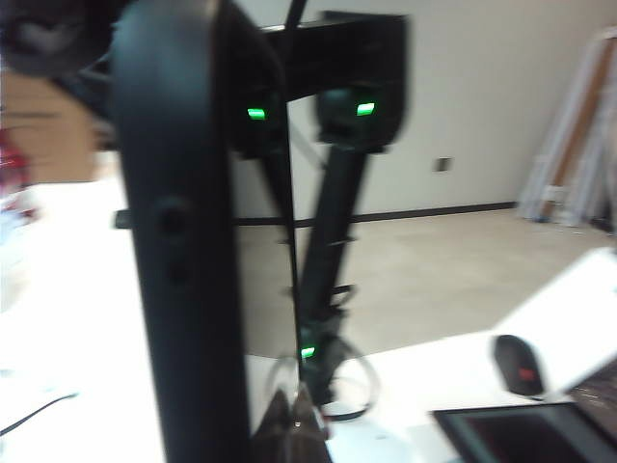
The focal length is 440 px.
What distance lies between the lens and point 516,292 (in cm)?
242.6

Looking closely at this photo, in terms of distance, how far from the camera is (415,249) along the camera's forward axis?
280.0 centimetres

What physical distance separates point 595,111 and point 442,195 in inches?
49.83

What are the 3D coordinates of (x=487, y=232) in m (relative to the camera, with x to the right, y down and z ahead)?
(1.211, 0.002, 3.114)

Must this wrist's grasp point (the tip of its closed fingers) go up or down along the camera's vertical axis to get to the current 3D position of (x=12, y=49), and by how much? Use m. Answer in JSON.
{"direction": "up", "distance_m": 0.105}

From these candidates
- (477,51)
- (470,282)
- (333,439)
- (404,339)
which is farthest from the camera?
(477,51)

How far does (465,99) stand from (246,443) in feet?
10.534

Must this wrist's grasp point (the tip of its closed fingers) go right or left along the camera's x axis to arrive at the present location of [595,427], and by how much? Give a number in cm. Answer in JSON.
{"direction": "right", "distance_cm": 35.7}

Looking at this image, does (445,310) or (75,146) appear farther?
(445,310)

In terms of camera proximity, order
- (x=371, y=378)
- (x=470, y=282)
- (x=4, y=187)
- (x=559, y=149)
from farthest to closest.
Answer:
(x=559, y=149)
(x=470, y=282)
(x=4, y=187)
(x=371, y=378)

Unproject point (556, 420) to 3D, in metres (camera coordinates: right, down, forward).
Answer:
(0.299, 0.233, 0.547)

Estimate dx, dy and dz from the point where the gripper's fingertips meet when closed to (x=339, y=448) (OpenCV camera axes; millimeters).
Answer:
(37, 216, 424)

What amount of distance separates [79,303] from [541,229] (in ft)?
10.778

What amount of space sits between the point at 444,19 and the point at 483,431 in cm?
268.6

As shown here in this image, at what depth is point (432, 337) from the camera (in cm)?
201.5

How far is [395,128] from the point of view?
16.34 inches

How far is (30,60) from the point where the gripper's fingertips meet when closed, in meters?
0.163

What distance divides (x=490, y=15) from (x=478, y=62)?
0.894ft

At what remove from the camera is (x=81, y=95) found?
8.98 inches

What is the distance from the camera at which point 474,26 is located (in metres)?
2.732

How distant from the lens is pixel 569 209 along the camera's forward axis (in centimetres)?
348.0

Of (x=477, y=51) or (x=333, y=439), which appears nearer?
(x=333, y=439)

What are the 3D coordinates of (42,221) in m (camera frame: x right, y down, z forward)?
(-0.593, -0.024, 0.953)

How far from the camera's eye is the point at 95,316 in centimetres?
68.6

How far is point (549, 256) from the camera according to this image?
2.876 meters

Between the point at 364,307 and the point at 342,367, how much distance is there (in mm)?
1569

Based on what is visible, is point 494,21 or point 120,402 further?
point 494,21
